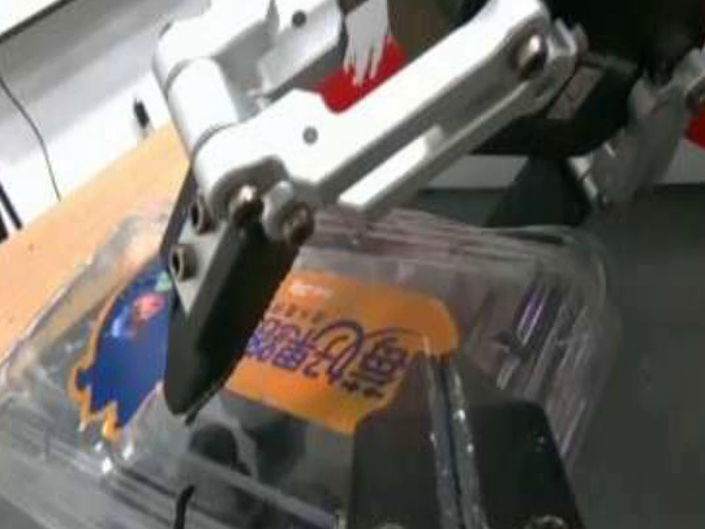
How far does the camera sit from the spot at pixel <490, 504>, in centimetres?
10.0cm
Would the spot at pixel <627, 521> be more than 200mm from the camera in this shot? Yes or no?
No
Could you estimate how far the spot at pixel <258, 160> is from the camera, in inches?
4.4in
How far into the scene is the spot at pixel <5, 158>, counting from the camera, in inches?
90.0in
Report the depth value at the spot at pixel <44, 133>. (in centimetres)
237.4cm
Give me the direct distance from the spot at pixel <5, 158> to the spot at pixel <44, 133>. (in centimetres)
15.1cm
